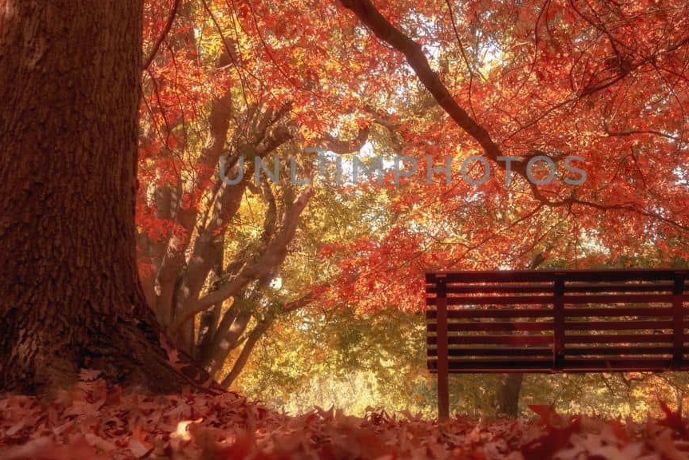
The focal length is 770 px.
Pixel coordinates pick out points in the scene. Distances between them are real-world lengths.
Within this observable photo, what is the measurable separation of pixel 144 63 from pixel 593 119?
12.8 feet

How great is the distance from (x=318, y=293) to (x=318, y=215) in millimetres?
5109

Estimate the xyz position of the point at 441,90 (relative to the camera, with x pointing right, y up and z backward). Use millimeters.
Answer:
(661, 945, -5139)

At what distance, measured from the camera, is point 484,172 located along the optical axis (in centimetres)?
849

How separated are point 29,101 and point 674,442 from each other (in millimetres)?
2552

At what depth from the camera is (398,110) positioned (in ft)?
46.3

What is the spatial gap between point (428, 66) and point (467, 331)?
6.24 ft

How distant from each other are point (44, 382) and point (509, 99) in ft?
19.6

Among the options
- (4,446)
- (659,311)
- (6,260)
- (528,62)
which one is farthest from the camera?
(528,62)

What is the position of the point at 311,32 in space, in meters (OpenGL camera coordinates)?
(-0.36, 2.23, -8.60)

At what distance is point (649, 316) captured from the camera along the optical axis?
5.29 m

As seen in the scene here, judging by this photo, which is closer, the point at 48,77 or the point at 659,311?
the point at 48,77

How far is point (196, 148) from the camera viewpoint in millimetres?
13493

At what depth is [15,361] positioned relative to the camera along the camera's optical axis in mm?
2830

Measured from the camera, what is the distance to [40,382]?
2.78 m

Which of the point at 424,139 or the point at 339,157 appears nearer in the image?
the point at 424,139

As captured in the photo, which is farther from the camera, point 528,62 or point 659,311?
point 528,62

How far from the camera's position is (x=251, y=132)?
46.2 ft

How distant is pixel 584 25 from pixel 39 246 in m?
4.47

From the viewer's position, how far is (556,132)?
6905mm

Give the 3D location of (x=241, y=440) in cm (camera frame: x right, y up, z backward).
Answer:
(-16, -34, -129)

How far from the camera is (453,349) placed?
5610mm

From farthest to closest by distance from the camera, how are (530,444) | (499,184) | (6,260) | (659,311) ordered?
(499,184) > (659,311) > (6,260) > (530,444)
